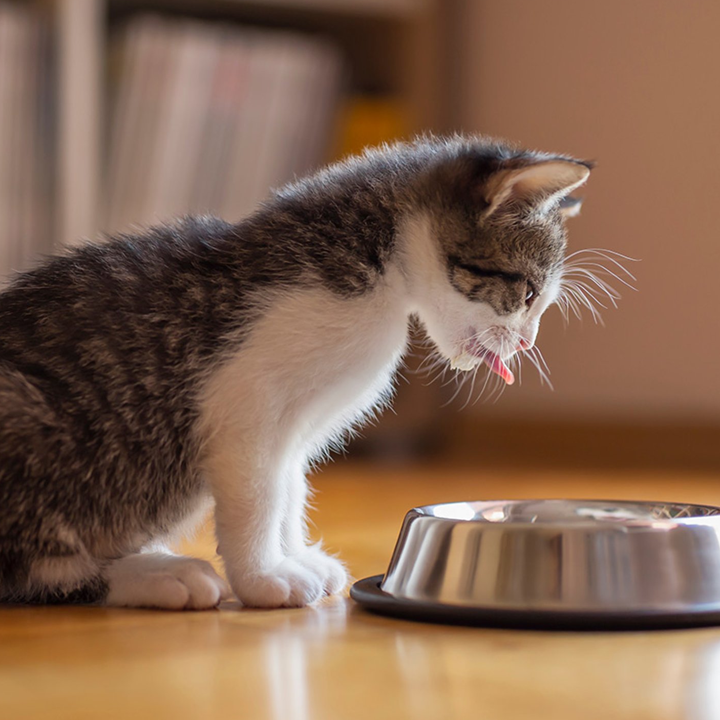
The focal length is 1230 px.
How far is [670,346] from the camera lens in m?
2.73

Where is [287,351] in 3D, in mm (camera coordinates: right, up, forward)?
(-72, 9, 1217)

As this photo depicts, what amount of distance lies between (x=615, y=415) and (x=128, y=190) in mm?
1266

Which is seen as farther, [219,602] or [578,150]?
[578,150]

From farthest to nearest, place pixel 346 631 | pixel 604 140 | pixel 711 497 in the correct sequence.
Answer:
pixel 604 140
pixel 711 497
pixel 346 631

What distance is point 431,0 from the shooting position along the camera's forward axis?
10.5 ft

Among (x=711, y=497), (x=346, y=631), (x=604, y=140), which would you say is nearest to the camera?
(x=346, y=631)

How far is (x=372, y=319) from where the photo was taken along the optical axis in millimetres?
1242

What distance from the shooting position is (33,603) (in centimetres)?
126

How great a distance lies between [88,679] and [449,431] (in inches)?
98.1

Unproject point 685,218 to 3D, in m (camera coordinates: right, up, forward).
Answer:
(0.69, 0.30, 2.63)

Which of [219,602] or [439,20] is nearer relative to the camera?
[219,602]

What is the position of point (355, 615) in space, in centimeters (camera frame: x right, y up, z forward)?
(0, -24, 117)

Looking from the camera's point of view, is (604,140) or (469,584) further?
(604,140)

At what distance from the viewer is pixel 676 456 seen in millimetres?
2789

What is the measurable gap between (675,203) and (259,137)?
1.03 meters

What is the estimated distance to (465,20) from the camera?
3236mm

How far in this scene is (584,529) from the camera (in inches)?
41.9

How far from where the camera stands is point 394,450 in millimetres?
3197

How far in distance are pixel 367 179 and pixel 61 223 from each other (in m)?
1.59

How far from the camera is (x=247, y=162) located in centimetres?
305

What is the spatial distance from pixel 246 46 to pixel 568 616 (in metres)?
2.24

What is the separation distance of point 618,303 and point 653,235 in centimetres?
17
